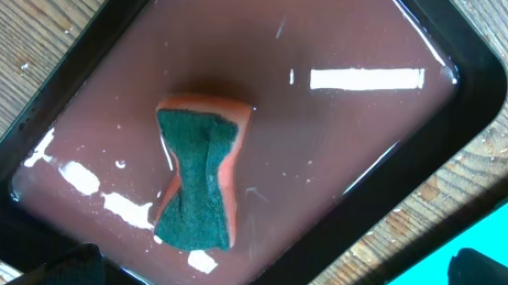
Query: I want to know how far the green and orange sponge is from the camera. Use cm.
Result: 19.5
